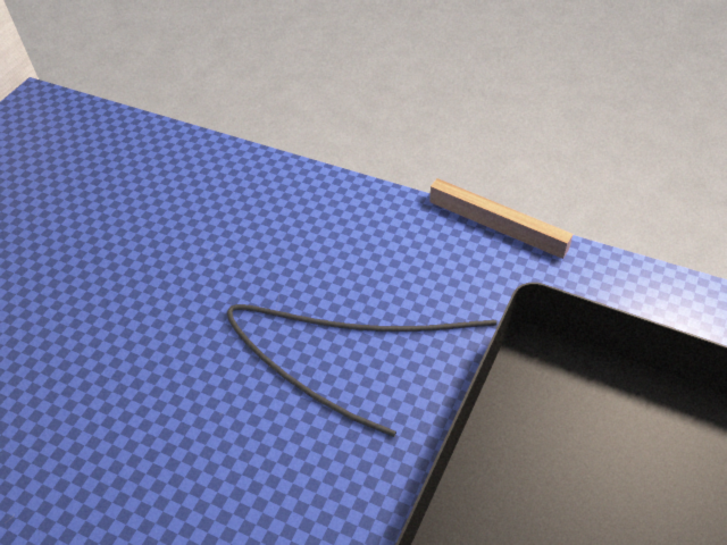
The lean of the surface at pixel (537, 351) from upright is 90°.
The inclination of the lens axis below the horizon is 51°.
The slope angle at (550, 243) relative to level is 89°.
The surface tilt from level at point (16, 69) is 90°.
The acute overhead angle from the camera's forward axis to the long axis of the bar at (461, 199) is 54°.
